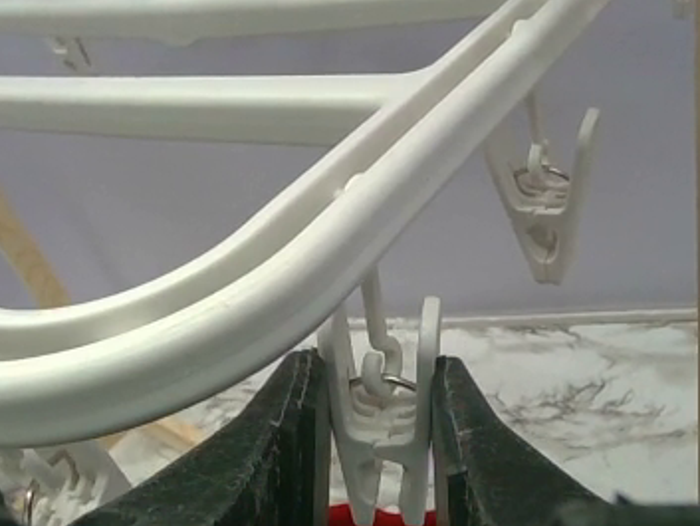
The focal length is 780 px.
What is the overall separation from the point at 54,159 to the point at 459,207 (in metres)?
0.409

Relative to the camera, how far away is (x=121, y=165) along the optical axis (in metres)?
0.783

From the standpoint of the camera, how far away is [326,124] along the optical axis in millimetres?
162

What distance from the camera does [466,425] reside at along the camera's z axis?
10.2 cm

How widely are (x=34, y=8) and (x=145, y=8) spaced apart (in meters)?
0.063

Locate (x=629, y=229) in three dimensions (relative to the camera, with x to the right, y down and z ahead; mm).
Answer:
(249, -30, 675)

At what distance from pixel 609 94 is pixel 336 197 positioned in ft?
1.735

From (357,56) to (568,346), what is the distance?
1.077 feet

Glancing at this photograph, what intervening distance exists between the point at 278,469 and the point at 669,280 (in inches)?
26.64

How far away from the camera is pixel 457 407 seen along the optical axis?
111mm

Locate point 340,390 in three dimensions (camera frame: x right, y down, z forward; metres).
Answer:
(-0.002, 0.022, 0.138)

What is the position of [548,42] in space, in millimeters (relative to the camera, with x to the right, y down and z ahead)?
(44, -49, 169)

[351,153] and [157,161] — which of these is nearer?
[351,153]

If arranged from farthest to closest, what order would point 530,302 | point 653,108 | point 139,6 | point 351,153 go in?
point 530,302
point 653,108
point 139,6
point 351,153

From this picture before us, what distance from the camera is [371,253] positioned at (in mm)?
124

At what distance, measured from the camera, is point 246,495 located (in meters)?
0.082

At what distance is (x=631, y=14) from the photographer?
552 mm

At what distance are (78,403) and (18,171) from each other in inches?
31.09

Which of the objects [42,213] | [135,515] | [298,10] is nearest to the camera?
[135,515]

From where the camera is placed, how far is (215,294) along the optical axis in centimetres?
11.2

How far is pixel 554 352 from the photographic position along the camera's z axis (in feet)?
2.346

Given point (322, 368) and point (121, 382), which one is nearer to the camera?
point (121, 382)

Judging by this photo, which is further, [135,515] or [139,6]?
[139,6]
